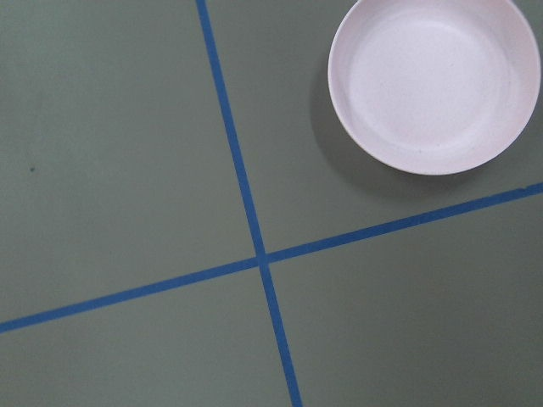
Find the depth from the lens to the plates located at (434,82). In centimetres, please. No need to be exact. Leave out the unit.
40

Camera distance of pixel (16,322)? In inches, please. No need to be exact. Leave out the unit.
16

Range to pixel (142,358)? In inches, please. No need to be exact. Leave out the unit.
16

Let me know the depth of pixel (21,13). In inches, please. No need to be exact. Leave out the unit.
17

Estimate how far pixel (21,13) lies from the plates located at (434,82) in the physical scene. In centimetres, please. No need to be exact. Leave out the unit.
46

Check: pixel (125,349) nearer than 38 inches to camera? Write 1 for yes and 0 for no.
1

